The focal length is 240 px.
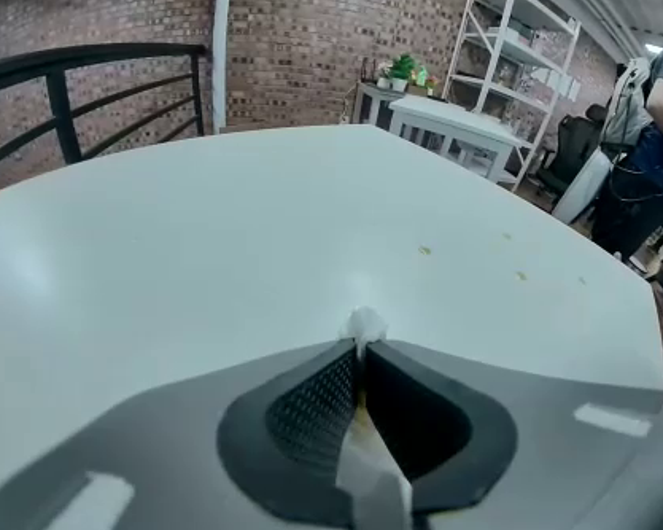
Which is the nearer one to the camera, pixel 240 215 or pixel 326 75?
pixel 240 215

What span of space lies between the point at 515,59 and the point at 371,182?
3.071m

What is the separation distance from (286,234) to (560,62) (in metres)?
4.076

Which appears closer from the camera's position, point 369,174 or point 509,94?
point 369,174

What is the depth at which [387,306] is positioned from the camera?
0.502 feet

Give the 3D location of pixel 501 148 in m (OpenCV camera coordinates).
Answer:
(0.720, -0.474, 0.786)

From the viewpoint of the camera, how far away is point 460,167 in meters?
0.344

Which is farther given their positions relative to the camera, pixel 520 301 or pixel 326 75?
pixel 326 75

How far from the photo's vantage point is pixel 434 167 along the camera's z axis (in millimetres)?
329

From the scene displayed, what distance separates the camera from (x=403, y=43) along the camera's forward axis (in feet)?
5.054

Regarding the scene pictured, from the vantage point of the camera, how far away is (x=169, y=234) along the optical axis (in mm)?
185

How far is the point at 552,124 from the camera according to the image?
2.238 m

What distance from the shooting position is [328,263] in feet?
0.583

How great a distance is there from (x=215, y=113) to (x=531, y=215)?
7.556 feet

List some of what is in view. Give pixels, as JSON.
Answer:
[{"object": "small white tissue", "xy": [364, 327]}]

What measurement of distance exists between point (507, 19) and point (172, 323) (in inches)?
96.60

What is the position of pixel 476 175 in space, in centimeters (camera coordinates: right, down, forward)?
(23.3, -13.9, 32.6)

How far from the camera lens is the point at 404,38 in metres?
1.505
